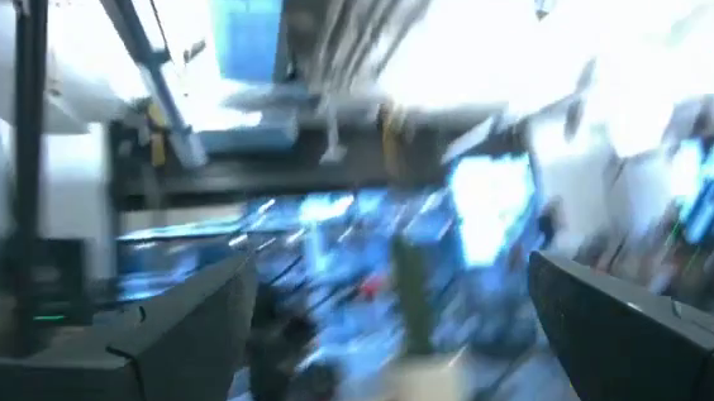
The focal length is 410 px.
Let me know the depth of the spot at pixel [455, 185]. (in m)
around 3.78 meters
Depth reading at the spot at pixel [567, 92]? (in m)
around 3.50 meters
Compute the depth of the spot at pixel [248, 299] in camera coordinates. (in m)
around 0.10 meters
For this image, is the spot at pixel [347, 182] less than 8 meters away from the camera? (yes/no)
yes
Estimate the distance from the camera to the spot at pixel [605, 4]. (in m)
around 2.87 meters
